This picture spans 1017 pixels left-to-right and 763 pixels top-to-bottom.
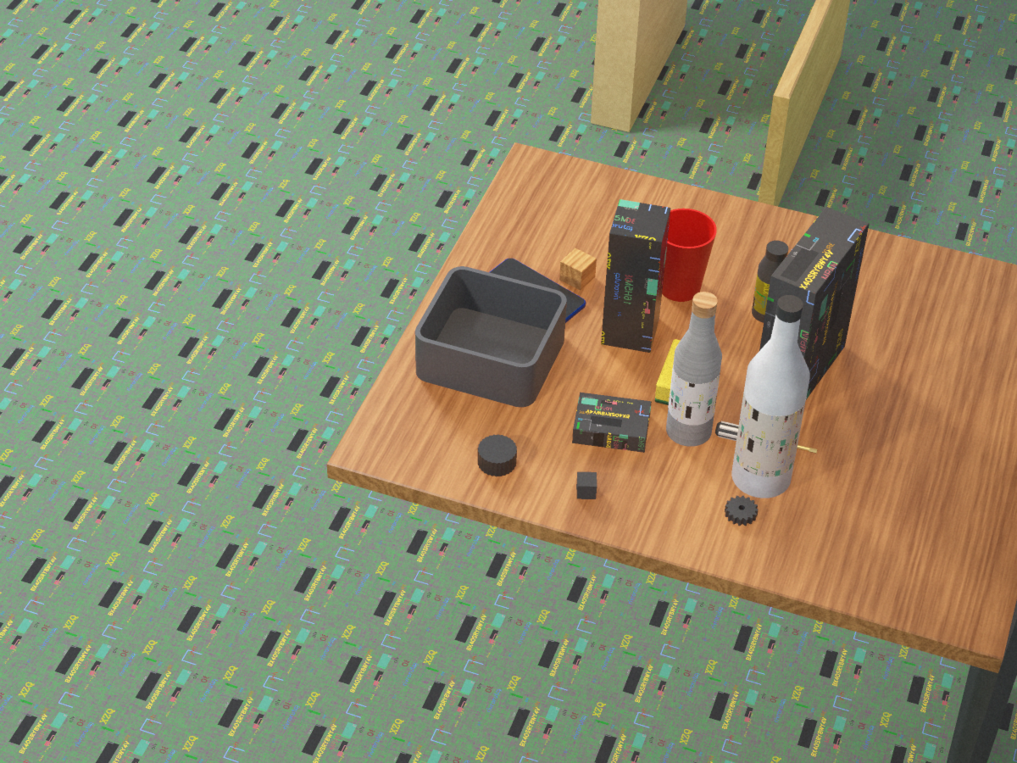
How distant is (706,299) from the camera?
2420 millimetres

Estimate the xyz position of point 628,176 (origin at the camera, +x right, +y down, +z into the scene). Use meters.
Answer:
(0.179, -0.306, 2.948)

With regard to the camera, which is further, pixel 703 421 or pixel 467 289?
pixel 467 289

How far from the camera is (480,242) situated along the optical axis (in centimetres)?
283.7

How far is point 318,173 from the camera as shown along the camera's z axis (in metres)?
4.378

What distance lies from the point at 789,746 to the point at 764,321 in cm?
107.7

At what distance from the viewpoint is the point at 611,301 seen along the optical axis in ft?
8.635

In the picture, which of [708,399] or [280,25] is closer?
[708,399]

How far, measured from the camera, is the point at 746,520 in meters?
2.460

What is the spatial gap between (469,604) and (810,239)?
1.255 meters

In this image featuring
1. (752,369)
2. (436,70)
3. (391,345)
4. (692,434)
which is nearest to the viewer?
(752,369)

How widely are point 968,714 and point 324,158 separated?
2.089 metres

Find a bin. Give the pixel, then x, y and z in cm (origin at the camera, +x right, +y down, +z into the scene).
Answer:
(491,336), at (-2.4, -6.2, 269.5)

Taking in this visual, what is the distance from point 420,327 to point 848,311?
57.2 cm

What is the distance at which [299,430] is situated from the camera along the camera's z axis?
3.825 meters

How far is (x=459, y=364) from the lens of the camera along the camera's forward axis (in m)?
2.587

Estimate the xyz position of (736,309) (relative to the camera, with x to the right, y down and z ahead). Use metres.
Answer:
(0.317, -0.101, 2.749)

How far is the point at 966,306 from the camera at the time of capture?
2.763m
